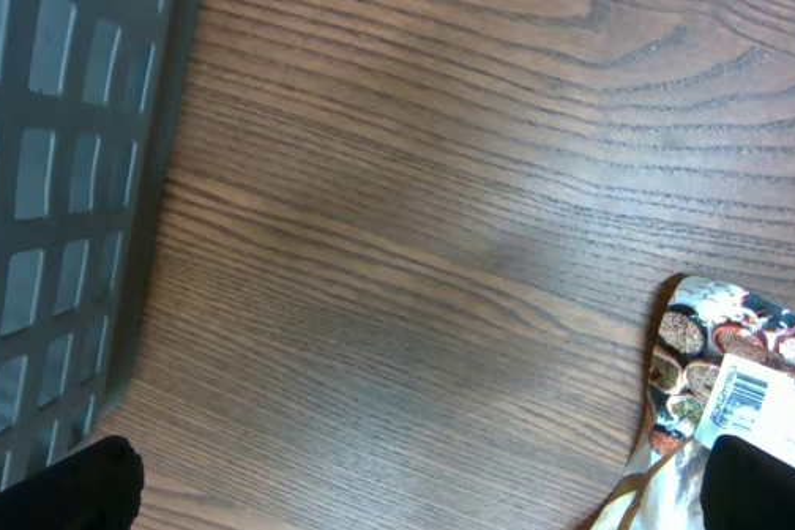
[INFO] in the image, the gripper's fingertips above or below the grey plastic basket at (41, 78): below
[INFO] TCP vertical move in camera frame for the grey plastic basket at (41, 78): up
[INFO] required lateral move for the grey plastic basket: left
